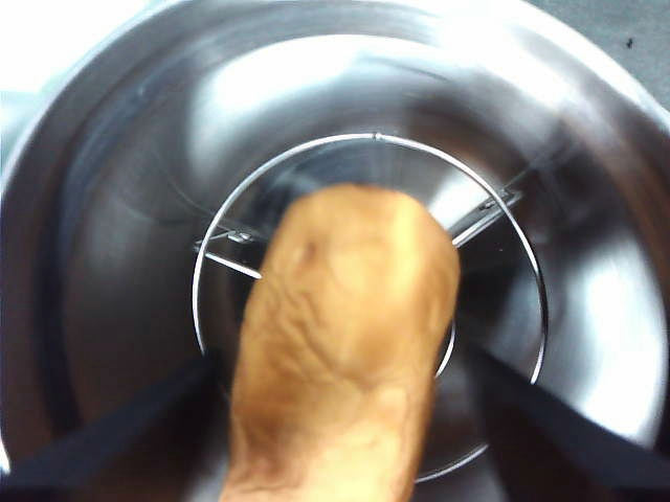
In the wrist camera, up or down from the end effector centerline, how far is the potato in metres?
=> up 0.026
